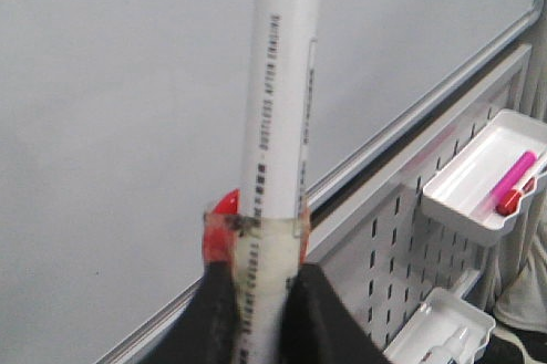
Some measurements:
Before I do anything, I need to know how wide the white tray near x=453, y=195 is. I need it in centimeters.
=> 9.1
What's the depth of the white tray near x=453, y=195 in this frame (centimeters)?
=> 57.2
